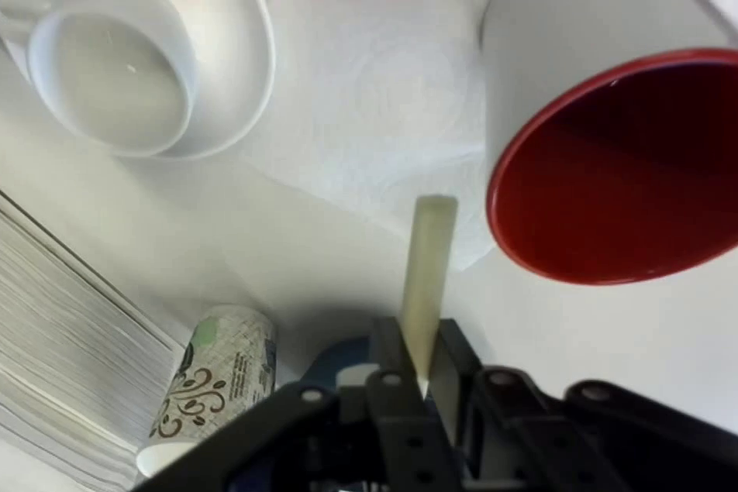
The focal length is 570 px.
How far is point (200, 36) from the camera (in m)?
0.249
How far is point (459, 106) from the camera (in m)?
0.272
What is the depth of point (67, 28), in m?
0.212
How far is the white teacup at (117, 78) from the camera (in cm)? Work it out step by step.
Actual span ~ 6.5 cm
Opposite edges: (27, 78), (196, 78)
Span in pixels = 196 - 27 = 169 px
Distance from the camera = focal length * actual span / span in pixels = 570 * 6.5 / 169 = 21.9 cm
